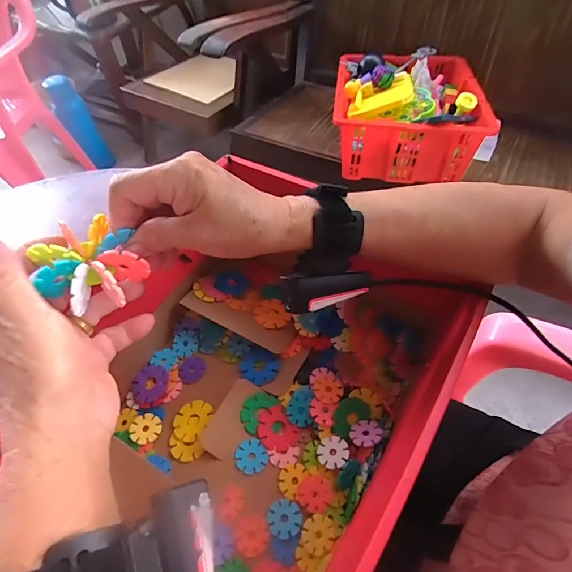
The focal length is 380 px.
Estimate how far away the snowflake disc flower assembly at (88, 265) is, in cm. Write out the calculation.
Opposite edges: (35, 289), (146, 260)
Real size ~ 7.2 cm
Size in the image = sqrt((146 - 35)**2 + (289 - 260)**2) = 115 px
Depth = focal length * real size / size in the image = 380 * 7.2 / 115 = 23.8 cm
